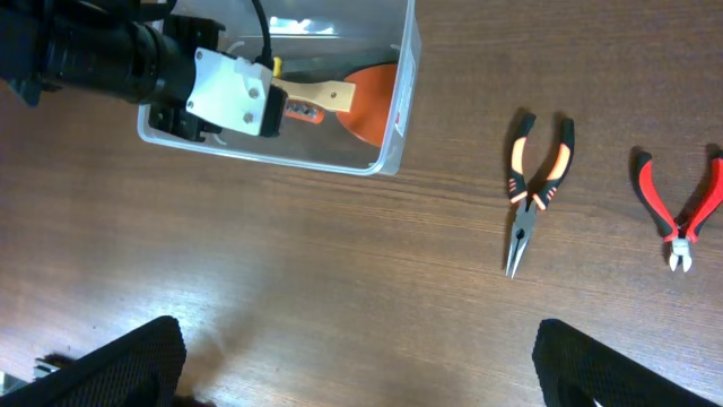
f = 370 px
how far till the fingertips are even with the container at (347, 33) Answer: Something like 0.433 m.
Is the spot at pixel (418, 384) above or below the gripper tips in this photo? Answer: In the photo, the spot at pixel (418, 384) is below the gripper tips.
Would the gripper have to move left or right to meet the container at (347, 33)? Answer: Looks like left.
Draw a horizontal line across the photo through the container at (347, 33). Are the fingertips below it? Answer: Yes.
